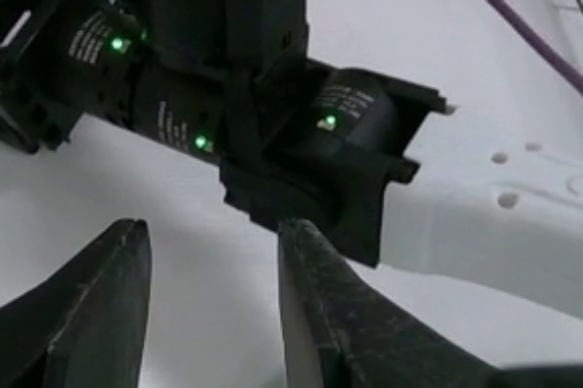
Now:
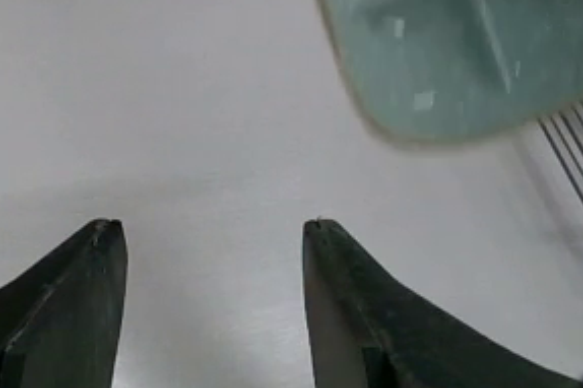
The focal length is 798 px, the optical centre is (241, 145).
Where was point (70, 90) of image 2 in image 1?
hidden
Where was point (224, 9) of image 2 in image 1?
[329, 10]
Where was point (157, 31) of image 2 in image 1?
hidden
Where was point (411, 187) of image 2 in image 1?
hidden
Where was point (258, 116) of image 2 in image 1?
hidden
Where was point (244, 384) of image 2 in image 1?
out of view
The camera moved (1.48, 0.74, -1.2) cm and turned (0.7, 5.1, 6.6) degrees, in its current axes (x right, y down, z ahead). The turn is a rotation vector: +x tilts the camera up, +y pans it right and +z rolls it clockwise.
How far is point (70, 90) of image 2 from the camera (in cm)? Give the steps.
Match in image 1: hidden, so can't triangulate
Depth by eye: about 52.4 cm
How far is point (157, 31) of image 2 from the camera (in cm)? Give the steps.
Match in image 1: hidden, so can't triangulate
Depth by eye: about 58.2 cm
